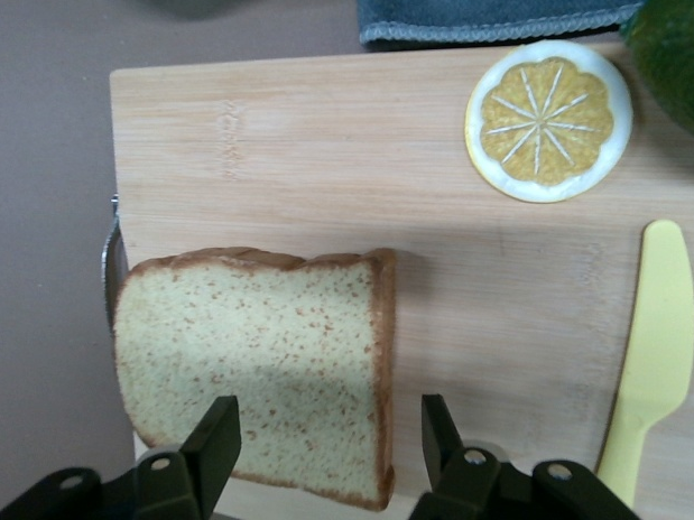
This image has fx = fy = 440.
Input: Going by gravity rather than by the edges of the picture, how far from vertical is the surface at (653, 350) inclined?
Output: 88 deg
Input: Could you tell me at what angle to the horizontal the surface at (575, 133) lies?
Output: 4 deg
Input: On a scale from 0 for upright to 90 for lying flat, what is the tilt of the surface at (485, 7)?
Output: 83 deg
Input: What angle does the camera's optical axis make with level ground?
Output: 71 deg
